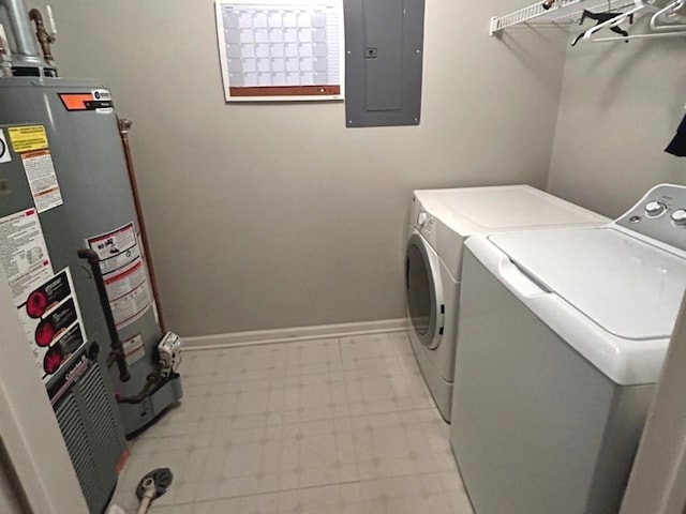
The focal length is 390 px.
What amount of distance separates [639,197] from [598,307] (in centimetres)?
102

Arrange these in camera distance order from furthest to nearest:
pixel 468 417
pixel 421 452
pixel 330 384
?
pixel 330 384, pixel 421 452, pixel 468 417

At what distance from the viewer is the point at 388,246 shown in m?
2.20

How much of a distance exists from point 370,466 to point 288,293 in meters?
1.02

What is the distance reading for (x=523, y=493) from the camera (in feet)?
3.10

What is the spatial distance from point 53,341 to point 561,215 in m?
1.73

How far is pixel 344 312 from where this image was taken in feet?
7.61

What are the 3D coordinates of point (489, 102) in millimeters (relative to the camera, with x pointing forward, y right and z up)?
(1958, 726, 769)

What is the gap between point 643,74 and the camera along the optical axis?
1.45 metres

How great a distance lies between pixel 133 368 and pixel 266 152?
1.13 meters

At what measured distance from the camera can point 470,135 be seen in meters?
2.01

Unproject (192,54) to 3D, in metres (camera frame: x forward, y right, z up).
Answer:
(1.74, -0.66, 0.90)

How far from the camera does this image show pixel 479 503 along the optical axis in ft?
4.17

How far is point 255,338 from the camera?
2.30 metres

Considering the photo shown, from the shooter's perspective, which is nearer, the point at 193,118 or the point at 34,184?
the point at 34,184

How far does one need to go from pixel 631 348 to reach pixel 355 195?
155cm

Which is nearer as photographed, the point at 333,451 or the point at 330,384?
the point at 333,451

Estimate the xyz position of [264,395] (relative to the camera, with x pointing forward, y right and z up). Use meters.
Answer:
(1.91, -0.38, -0.67)

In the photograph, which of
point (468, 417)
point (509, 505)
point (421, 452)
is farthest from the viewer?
point (421, 452)

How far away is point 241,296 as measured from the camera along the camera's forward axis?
2.20m

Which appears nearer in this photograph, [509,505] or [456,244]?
[509,505]

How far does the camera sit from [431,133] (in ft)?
6.49

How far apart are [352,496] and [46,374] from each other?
1.06 m
